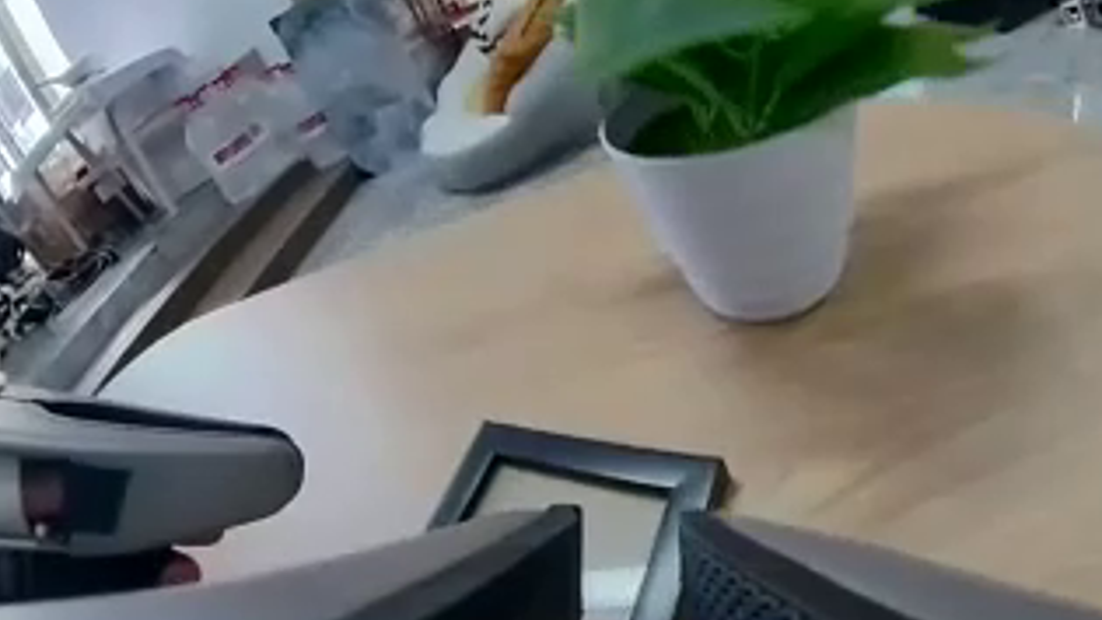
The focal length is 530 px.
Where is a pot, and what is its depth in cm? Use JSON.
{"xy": [750, 225], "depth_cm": 19.5}
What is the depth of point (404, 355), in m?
0.316
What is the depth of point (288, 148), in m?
2.209
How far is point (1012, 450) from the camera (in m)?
0.155
